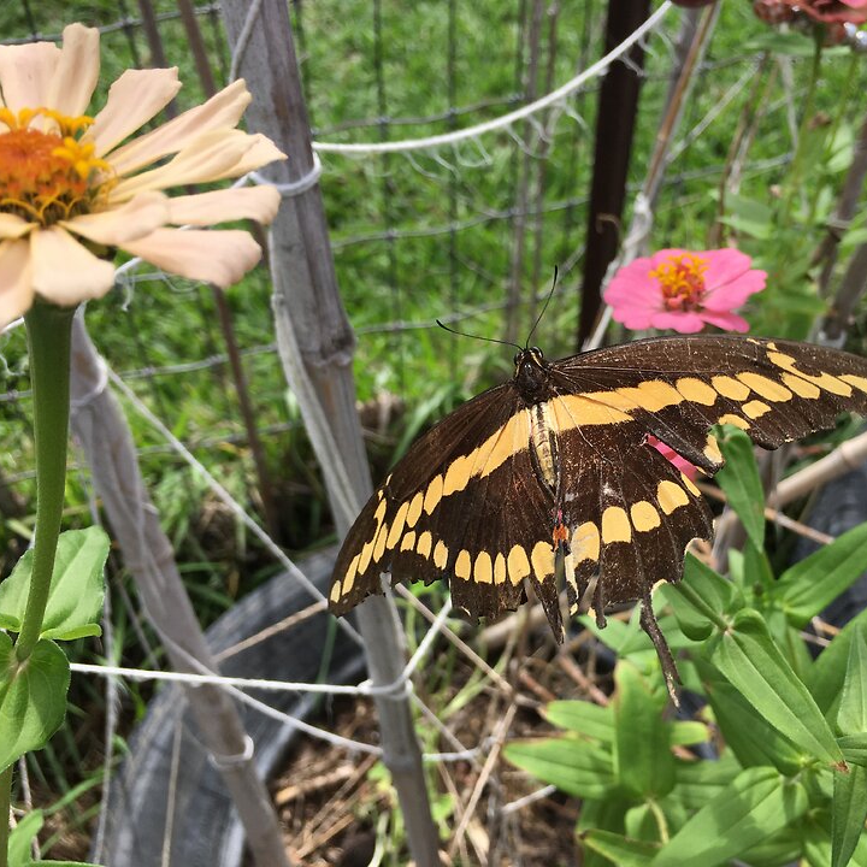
1. Longest visible extent of the pink zinnia flower seen at (x=683, y=290)? In mm, please.
Approx. 49 mm
2. What's the z-distance of the green flower stem seen at (x=48, y=453) from the camera? In mm, please.
Approx. 222 mm
3. If you stretched a string from the pale peach zinnia flower seen at (x=86, y=180) straight to the pink zinnia flower seen at (x=683, y=290), how long would it be? In mm, please.
Approx. 204 mm
